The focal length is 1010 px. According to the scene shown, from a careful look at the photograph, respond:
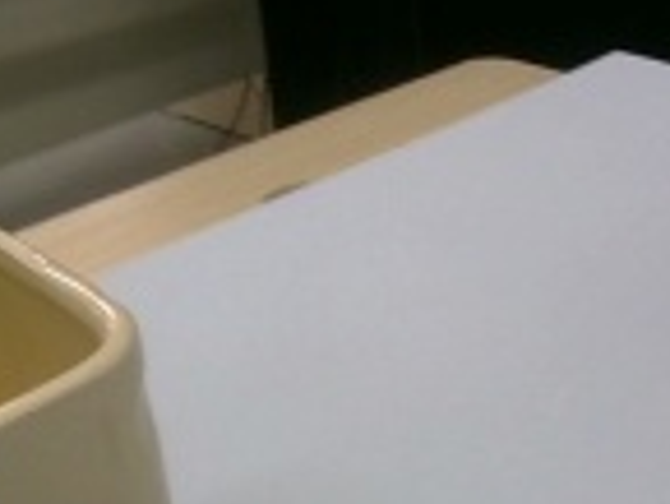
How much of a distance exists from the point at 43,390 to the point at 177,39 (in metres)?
1.686

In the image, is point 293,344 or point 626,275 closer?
point 293,344

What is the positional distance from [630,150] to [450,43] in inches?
39.49

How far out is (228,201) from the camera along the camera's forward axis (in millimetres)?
514

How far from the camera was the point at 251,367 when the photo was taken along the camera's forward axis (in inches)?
13.68

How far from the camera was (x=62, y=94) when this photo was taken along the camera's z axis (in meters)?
1.643

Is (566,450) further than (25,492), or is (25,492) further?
(566,450)

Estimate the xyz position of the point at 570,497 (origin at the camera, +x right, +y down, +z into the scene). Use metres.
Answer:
(0.068, 0.071, 0.283)

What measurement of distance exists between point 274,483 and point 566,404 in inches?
3.90

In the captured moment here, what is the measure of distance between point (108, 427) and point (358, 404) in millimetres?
172

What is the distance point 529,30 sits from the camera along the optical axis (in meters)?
1.334

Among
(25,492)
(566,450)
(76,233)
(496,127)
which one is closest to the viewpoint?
(25,492)

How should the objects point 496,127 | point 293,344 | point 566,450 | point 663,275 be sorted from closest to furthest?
point 566,450 < point 293,344 < point 663,275 < point 496,127

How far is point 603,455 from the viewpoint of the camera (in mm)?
299

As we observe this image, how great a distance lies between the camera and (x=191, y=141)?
201.6 cm

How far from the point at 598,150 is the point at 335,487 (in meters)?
0.279

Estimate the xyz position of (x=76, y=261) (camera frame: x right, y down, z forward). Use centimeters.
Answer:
(-11.8, 0.5, 46.4)

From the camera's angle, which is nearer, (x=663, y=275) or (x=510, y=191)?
(x=663, y=275)

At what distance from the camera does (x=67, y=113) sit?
1.662 metres

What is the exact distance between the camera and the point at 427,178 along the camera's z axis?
1.586 ft

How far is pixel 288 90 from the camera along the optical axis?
148.2cm

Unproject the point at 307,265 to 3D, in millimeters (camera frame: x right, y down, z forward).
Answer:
(-11, 6, 411)

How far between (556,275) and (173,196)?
213 millimetres
